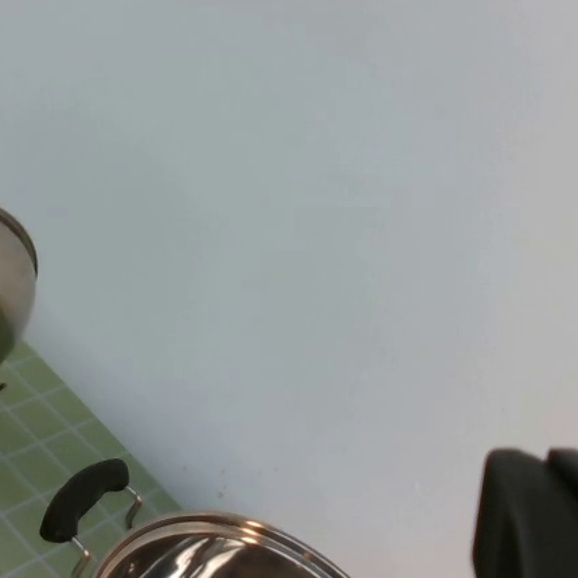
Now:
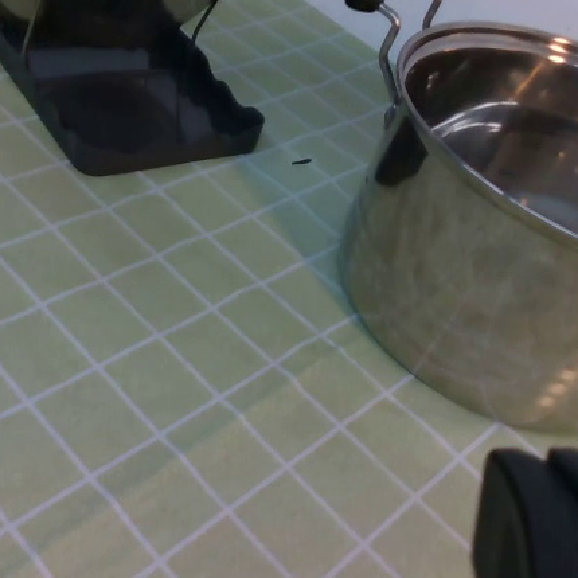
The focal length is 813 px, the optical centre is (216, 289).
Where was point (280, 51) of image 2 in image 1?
[22, 446]
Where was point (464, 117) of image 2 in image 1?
out of view
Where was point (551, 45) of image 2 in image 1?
[243, 527]
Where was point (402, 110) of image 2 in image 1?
out of view
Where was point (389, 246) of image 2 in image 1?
out of view
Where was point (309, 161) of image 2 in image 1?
out of view
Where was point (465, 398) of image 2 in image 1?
out of view
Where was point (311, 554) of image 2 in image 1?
out of view
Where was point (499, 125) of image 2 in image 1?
out of view
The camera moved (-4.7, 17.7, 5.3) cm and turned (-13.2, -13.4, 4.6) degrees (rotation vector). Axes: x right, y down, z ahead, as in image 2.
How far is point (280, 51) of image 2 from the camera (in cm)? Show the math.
Match in image 1: (22, 446)
Lens distortion: small
Corrected for the turn = (22, 446) rotated by (13.2, 13.4, -4.6) degrees = (223, 261)
Disparity in y = 261 - 51 = 210 px
Pixels from centre = 261 - 289 = -28 px
Depth = (focal length * move down - pixels from centre * move ahead) / disparity = (813 * 17.7 - (-28) * 5.3) / 210 = (14390.1 - (-148.4)) / 210 = 14538.5 / 210 = 69.2 cm
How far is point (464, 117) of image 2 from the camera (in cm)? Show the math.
Match in image 1: out of view, so can't triangulate
Estimated depth ≈ 51.6 cm
